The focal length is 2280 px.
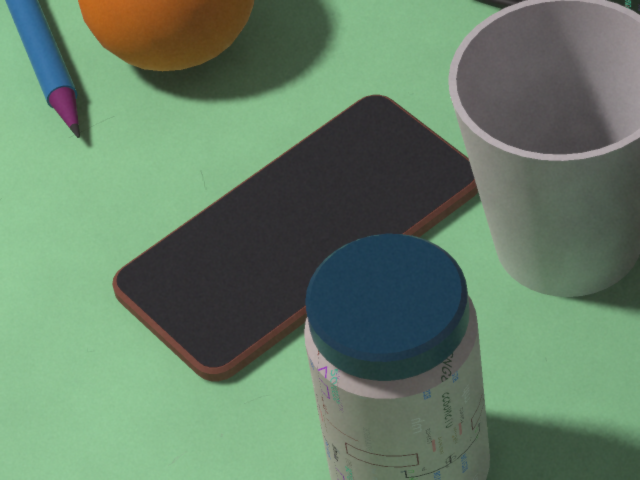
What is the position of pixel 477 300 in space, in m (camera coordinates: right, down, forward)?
(0.063, 0.024, 0.918)

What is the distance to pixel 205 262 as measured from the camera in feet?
3.068

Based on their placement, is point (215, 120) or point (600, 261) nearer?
point (600, 261)

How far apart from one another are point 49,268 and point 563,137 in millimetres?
220

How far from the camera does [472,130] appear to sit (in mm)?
845

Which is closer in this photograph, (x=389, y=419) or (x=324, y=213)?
(x=389, y=419)

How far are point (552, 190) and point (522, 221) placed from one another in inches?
1.17

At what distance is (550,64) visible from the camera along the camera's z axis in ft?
2.968

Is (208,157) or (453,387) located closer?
(453,387)

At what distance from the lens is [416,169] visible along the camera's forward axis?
95.5 centimetres

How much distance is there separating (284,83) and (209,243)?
0.101 metres

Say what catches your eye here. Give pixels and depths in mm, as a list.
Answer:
- phone [285,232]: 941 mm

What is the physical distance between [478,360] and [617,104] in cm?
15.4

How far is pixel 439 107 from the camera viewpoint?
0.987 meters

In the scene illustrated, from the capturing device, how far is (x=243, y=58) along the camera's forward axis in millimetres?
1019

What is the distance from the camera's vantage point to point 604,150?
0.832 m

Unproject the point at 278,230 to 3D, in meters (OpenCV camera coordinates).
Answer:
(-0.017, -0.004, 0.942)

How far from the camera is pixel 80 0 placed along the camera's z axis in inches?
38.97
